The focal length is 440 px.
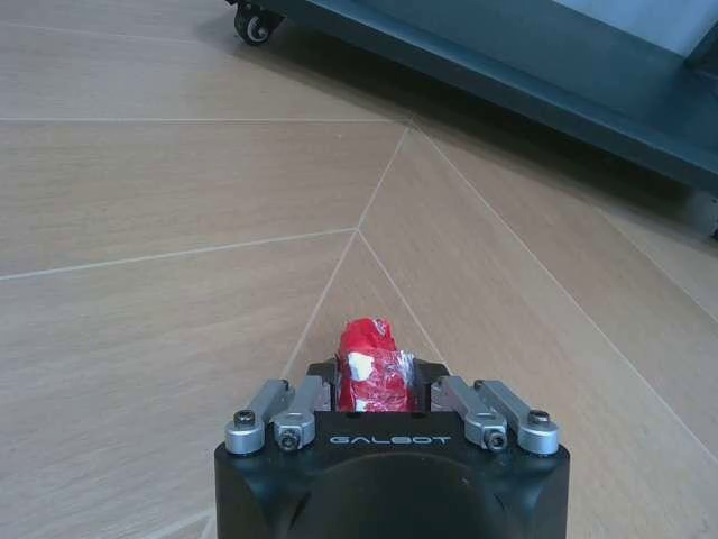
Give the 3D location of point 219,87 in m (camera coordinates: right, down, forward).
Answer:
(-0.121, -0.168, 0.392)

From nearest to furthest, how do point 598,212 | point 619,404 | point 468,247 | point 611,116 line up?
point 619,404
point 468,247
point 611,116
point 598,212

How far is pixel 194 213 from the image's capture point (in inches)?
11.07

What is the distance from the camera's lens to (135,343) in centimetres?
21.4

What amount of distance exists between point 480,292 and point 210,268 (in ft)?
0.60

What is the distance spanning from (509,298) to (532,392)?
0.07 metres

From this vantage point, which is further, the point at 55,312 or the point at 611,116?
the point at 611,116

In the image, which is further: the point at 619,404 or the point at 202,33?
the point at 202,33

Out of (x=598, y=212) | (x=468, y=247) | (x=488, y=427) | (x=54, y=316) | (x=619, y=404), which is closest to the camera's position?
(x=488, y=427)

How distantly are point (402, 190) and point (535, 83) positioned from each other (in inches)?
6.42

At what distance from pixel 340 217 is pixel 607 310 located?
22.2cm

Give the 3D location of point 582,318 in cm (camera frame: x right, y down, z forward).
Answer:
(17.1, 3.3, 32.7)

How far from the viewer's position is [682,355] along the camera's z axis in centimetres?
33.3

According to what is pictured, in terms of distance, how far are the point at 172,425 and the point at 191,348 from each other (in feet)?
0.13

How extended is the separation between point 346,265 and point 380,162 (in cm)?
13.7

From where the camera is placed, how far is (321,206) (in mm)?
324

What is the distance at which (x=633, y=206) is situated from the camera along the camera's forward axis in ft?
1.56

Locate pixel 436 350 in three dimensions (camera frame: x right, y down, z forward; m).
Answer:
(0.050, 0.047, 0.267)

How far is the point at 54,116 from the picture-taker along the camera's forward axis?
30.4 cm

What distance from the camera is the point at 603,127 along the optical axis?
388mm

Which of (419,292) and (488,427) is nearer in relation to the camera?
(488,427)

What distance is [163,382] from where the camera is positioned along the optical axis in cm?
20.6

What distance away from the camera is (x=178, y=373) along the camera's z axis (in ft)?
0.69
